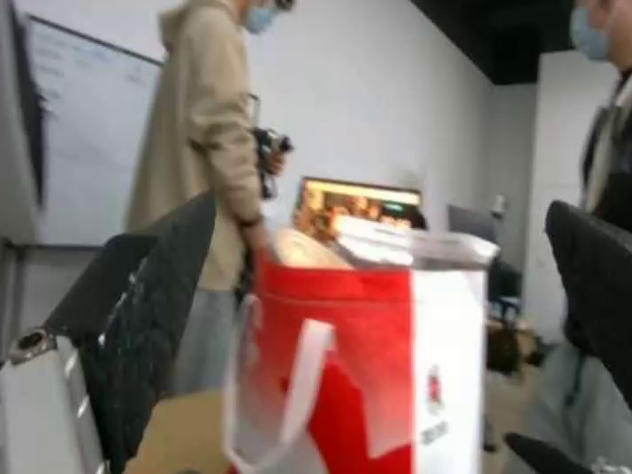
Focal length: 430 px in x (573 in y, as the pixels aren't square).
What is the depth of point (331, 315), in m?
0.446
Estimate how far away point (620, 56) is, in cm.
110.2
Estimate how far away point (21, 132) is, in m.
1.429
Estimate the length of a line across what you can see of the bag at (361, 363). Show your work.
Physical size ≈ 33.3 cm
Edges: (229, 361), (481, 366)
Size in pixels = √((481 − 229)² + (366 − 361)²) = 252 px
